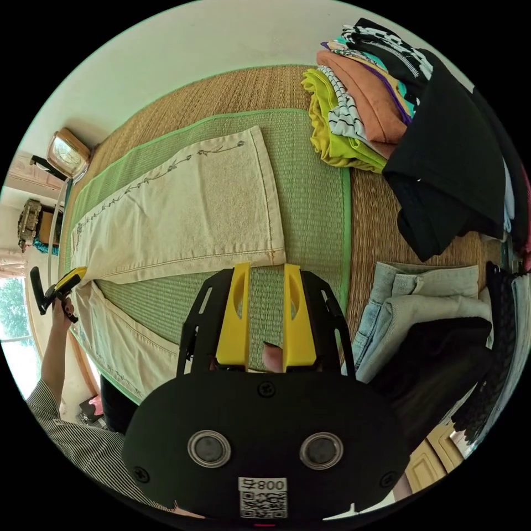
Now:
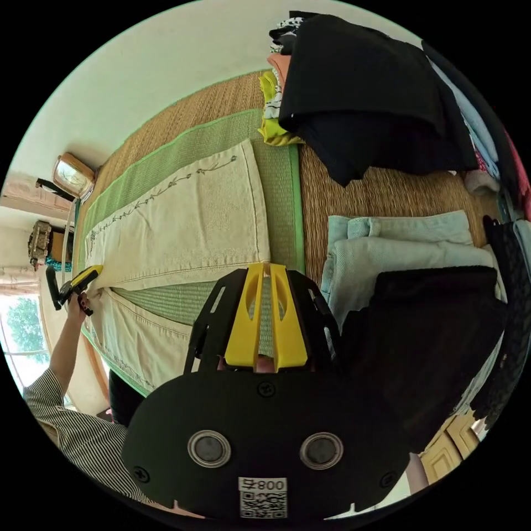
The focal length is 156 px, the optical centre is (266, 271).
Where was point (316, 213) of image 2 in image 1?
[363, 253]
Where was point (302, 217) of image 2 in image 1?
[350, 256]
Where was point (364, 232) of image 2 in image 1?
[410, 288]
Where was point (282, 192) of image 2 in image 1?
[333, 223]
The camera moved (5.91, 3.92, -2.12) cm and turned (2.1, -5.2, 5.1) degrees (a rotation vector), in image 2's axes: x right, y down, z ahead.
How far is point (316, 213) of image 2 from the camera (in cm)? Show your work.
In image 1: (363, 253)
Lens distortion: too large to triangulate
Depth ≈ 15.7 cm
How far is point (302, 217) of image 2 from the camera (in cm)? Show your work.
In image 1: (350, 256)
Lens distortion: too large to triangulate
Depth ≈ 15.9 cm
